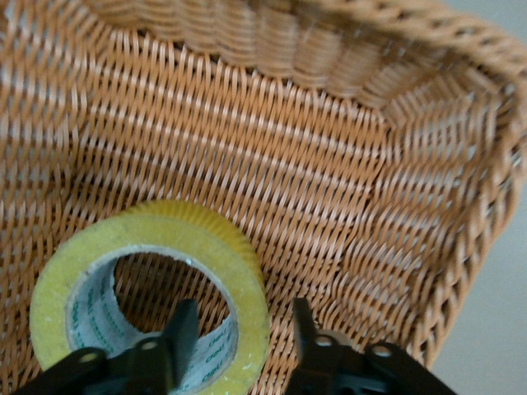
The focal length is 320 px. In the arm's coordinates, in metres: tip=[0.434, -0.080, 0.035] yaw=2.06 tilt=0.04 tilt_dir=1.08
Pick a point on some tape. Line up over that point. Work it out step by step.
Tape: at (239, 247)
Spot straight below the gripper: (244, 314)
Gap right in the image ≈ -0.002 m
Gap up in the image ≈ 0.035 m
Image right, in the arm's axes = (cos(yaw), sin(yaw)) = (cos(2.06), sin(2.06)) = (-0.470, 0.883)
Image up, in the arm's axes = (-sin(yaw), cos(yaw)) = (-0.883, -0.470)
Move = gap right * image right + gap up * image up = -0.002 * (-0.470, 0.883) + 0.035 * (-0.883, -0.470) = (-0.030, -0.018) m
Target = tip + move = (0.434, -0.080) + (-0.030, -0.018) = (0.404, -0.098) m
Distance to move = sqrt((-0.030)^2 + (-0.018)^2) = 0.035 m
Lined up already (within 0.02 m)? 0.035 >= 0.02, so no
